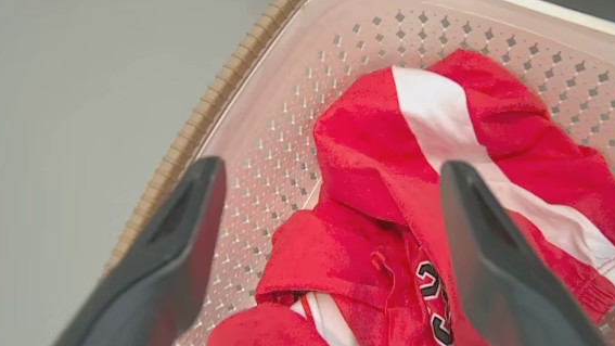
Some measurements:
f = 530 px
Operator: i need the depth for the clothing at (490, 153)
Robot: 0.318 m
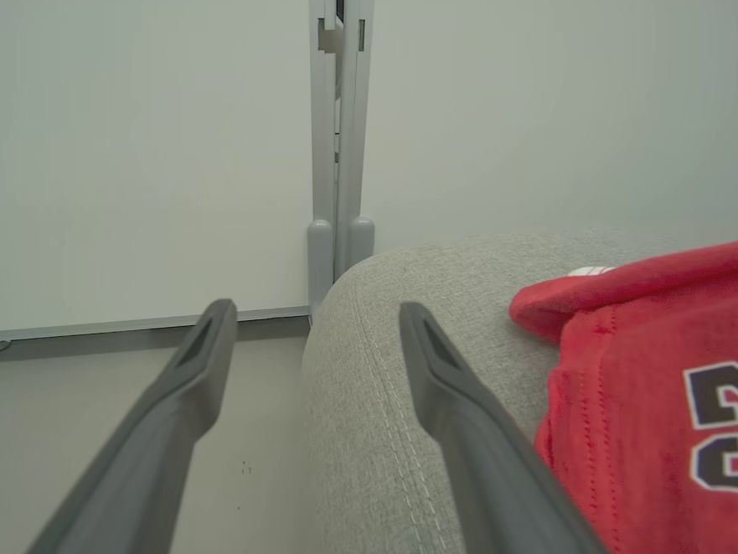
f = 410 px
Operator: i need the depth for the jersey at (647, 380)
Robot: 0.135 m
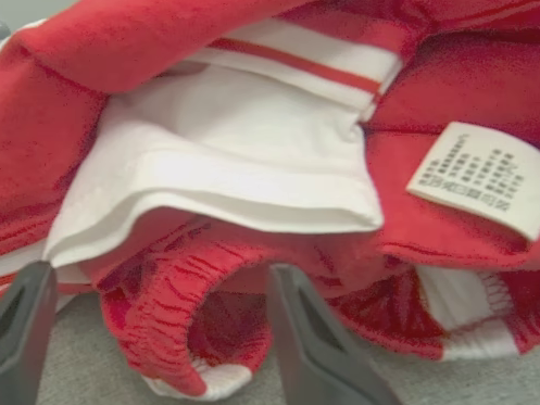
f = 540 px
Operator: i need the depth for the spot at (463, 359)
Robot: 0.178 m
